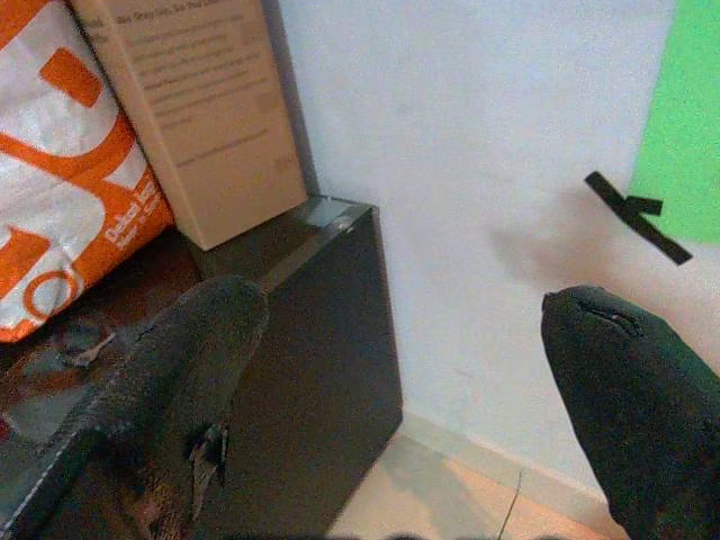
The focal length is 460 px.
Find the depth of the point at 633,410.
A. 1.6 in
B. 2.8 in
B

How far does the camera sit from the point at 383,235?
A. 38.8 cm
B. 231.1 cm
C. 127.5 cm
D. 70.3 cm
D

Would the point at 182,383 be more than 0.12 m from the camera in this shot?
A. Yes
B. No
B

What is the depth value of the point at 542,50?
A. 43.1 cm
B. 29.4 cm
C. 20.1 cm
A

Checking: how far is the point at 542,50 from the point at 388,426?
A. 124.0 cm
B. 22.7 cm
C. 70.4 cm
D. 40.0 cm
C

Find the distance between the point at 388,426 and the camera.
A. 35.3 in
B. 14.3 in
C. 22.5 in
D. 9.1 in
A

